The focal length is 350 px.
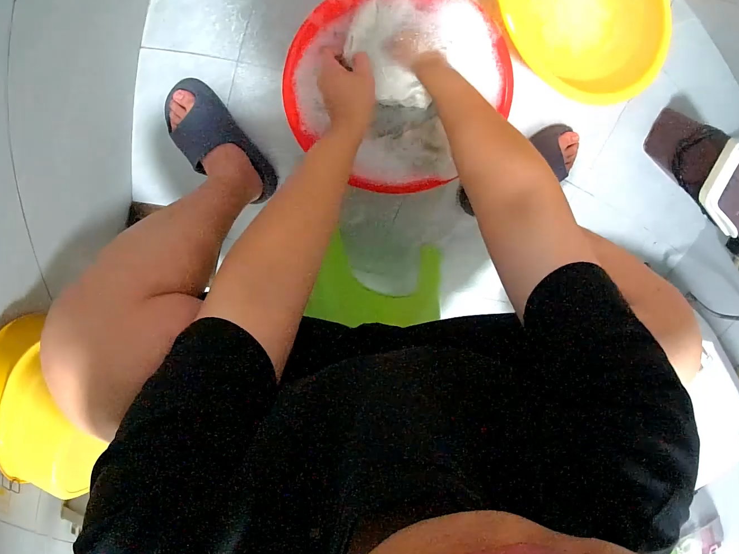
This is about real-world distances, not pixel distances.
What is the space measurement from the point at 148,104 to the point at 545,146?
0.82 m

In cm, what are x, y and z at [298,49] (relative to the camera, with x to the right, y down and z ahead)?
(-10.5, -32.6, 41.2)

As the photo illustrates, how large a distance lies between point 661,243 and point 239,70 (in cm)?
128.3

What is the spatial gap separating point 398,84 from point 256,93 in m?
0.26

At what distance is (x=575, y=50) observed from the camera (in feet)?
1.39

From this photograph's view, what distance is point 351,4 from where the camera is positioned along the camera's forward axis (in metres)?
0.37

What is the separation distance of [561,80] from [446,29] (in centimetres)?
23.0

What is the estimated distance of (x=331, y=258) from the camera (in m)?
0.69

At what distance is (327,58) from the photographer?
414mm

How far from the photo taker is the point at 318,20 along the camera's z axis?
0.38 metres

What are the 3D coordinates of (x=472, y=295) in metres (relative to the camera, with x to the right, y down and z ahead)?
(0.226, 0.043, 0.744)

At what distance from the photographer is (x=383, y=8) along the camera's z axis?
0.37 m

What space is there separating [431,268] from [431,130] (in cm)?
33.6

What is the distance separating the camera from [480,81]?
1.503 ft

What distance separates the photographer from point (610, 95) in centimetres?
46.0

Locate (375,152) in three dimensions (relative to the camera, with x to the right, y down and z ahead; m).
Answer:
(0.010, -0.204, 0.544)

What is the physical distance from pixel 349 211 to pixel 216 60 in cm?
43.7

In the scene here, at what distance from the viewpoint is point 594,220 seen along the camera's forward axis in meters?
0.73
